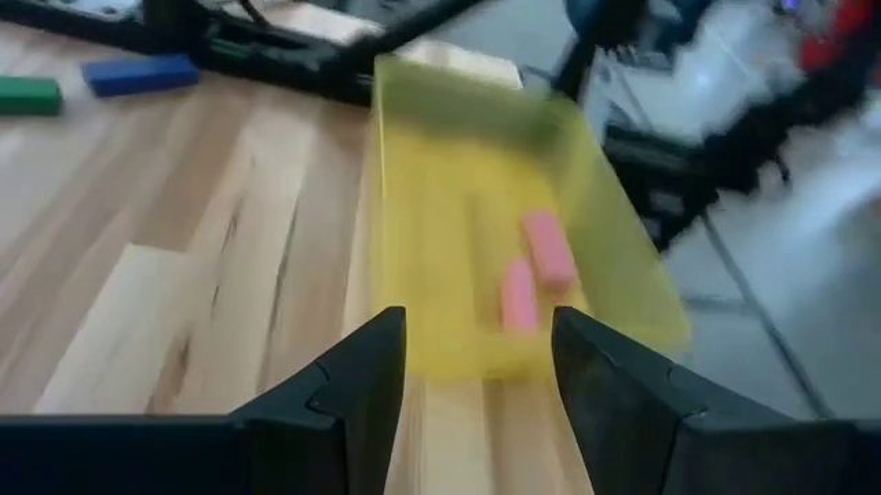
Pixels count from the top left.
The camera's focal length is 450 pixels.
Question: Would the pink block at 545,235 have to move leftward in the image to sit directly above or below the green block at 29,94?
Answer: Yes.

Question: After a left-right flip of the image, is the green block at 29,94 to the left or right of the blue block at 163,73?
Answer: Right.

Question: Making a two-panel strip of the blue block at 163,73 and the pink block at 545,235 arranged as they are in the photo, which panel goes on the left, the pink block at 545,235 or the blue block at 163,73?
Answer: The blue block.

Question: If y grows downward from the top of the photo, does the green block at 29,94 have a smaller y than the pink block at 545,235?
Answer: Yes.

